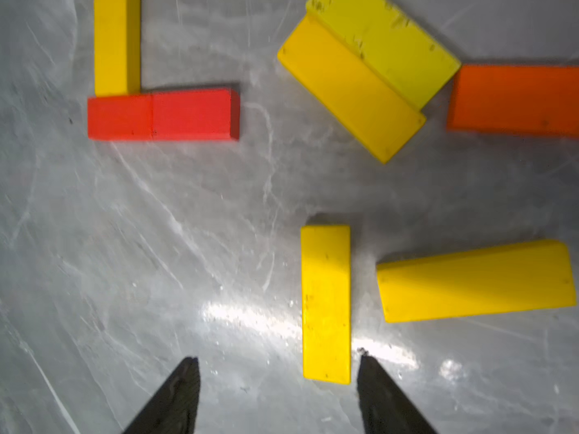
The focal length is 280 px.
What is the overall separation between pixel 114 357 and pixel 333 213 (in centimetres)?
21.5

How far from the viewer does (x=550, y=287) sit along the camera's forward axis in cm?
14.8

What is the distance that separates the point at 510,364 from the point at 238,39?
249mm

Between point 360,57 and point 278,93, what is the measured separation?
2.10 inches

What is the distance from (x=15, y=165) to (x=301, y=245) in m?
0.274

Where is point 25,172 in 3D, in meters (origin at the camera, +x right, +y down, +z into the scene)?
(-0.242, -0.038, 0.231)

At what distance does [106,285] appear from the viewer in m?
0.220

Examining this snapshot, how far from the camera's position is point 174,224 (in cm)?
20.3

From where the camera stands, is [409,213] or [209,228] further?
[209,228]

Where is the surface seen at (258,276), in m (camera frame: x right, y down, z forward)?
(-0.023, 0.039, 0.193)

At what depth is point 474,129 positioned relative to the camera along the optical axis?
0.510 ft

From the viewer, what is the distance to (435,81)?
0.154m

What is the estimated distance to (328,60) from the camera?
16.3cm

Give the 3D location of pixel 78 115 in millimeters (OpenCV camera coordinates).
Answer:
(-177, -79, 215)

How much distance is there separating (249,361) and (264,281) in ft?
0.188

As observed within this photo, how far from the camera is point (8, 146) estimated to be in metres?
0.233

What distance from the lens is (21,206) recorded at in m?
0.234

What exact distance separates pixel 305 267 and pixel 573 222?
0.463 ft

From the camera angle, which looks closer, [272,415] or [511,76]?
[511,76]

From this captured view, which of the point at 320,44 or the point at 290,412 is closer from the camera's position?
the point at 320,44

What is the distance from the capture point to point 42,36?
21.8cm
